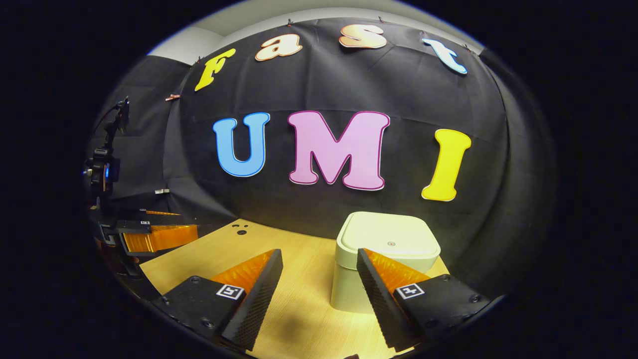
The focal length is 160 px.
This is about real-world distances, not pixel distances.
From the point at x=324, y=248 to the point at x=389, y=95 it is 0.720 metres.
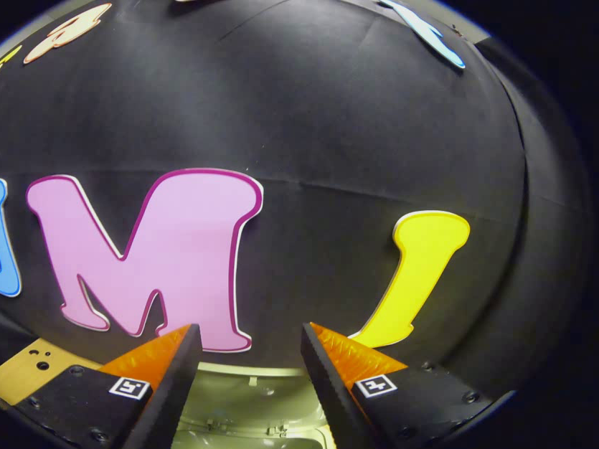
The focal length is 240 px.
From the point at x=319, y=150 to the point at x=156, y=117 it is 0.182 metres.
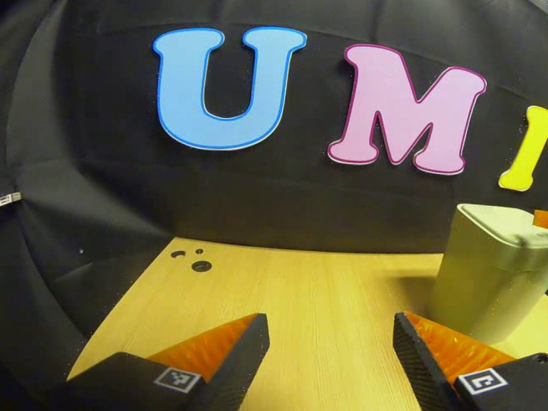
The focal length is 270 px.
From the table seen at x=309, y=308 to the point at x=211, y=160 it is 0.432 metres.
